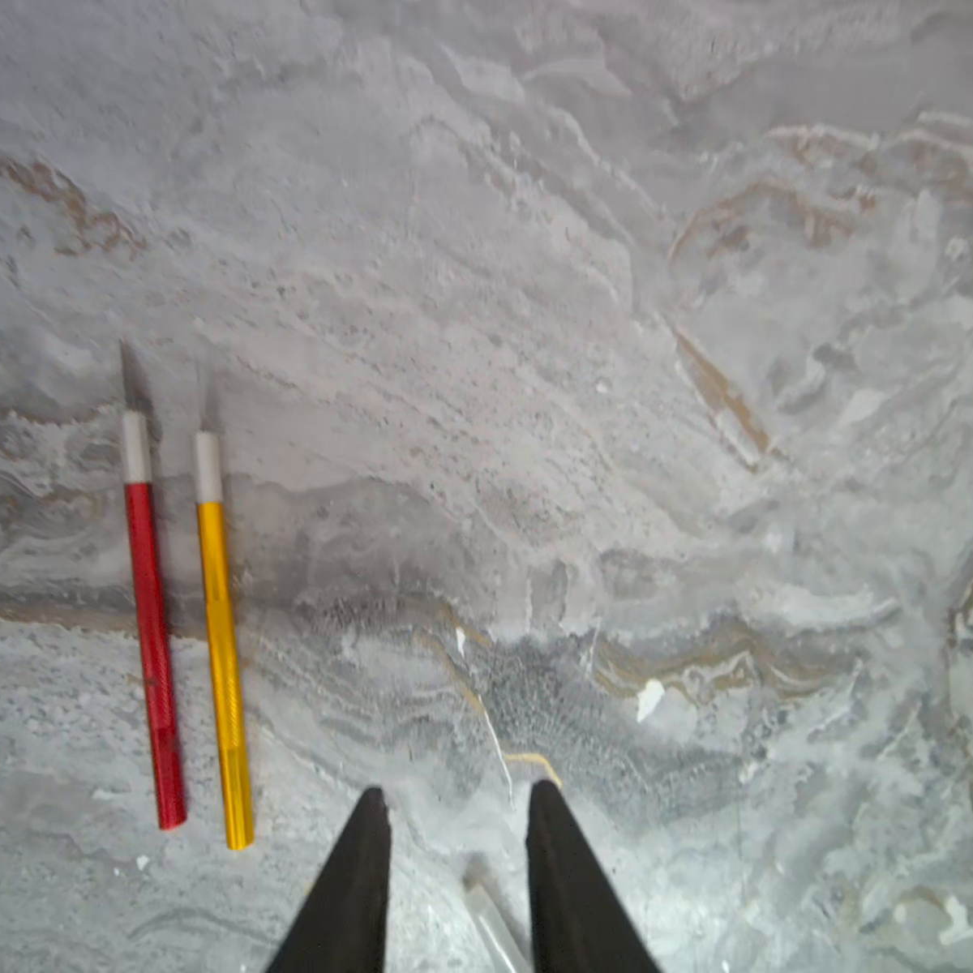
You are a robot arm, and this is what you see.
lateral correction for the yellow knife near (224,674) ... Left 69 mm.
left or right the red knife near (153,649) ... Left.
distance camera to the red knife near (153,649) ... 158 mm.
